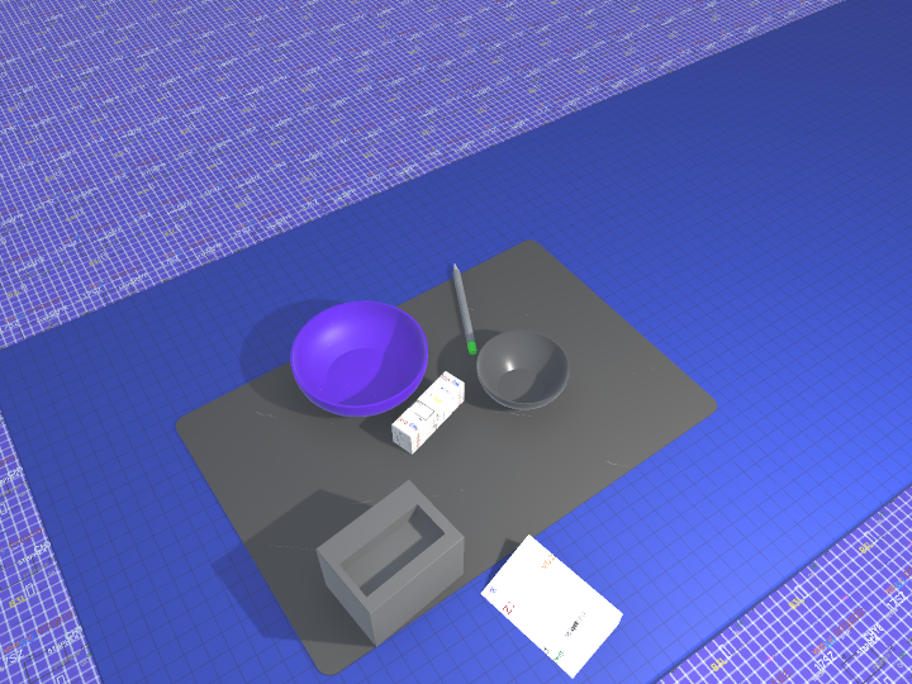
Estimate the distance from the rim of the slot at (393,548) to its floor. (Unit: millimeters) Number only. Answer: 17
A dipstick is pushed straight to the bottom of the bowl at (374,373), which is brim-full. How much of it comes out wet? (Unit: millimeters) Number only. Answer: 43
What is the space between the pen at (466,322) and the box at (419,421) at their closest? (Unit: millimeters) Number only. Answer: 53
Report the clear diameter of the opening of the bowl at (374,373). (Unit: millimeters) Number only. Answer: 139
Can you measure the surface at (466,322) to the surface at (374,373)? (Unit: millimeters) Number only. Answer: 122
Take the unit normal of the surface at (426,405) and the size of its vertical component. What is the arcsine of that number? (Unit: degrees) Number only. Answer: 90
